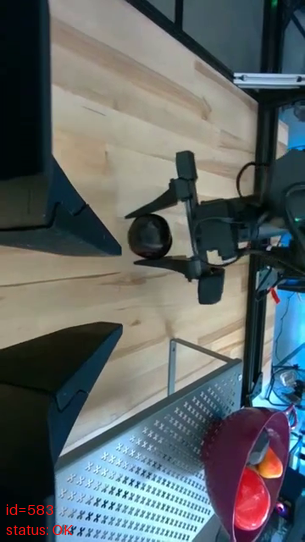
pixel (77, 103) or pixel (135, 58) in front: pixel (77, 103)
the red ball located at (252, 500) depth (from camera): 28.9cm
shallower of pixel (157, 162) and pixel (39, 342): pixel (39, 342)
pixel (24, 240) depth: 7.4cm
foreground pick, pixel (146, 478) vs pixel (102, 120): pixel (146, 478)
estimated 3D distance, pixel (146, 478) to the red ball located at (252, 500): 11.5cm
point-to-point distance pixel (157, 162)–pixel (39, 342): 40.3cm
